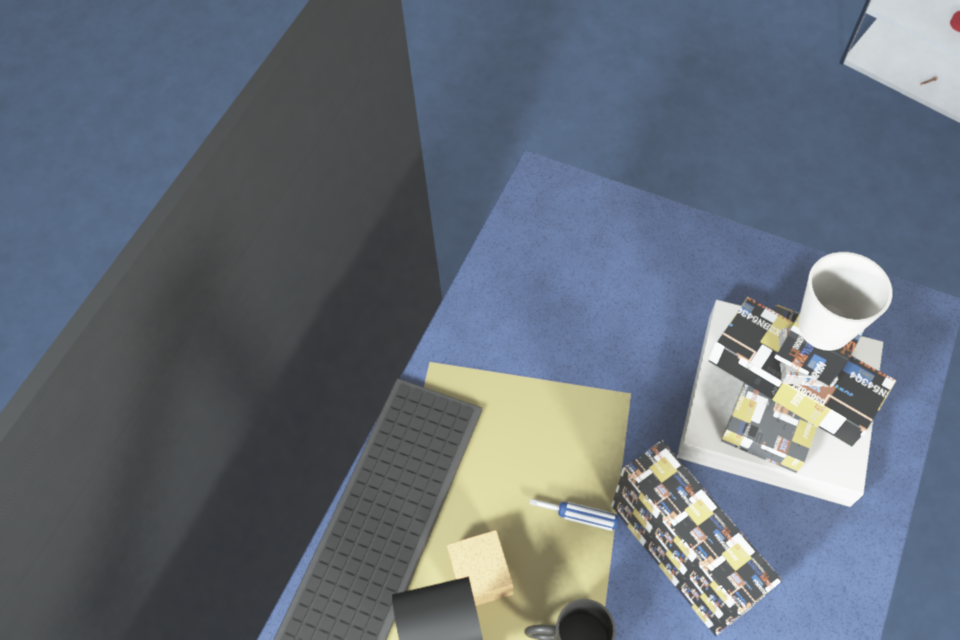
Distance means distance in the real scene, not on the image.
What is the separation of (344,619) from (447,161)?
159.3 cm

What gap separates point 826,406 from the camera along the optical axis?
1.132 m

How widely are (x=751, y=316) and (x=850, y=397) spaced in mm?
155

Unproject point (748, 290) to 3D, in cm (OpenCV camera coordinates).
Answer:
(39.9, -4.4, 138.0)

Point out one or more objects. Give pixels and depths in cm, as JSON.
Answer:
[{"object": "keyboard", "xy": [382, 518], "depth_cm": 121.8}, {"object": "screwdriver", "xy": [582, 514], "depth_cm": 120.5}]

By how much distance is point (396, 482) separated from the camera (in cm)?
123.8

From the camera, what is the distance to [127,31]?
2801 mm

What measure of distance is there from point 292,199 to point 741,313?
0.620m

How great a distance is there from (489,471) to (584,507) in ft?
0.452

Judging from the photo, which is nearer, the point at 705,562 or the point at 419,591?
the point at 419,591

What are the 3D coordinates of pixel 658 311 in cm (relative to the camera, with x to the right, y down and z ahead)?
(26.3, -1.3, 136.8)

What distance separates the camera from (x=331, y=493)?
1905mm

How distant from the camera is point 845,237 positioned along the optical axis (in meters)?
2.372

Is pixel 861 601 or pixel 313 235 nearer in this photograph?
pixel 861 601

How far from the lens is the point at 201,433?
127.4cm

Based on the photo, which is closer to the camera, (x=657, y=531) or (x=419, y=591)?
(x=419, y=591)

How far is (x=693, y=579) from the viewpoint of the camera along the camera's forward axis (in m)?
1.097

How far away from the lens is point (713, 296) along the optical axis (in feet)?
4.518
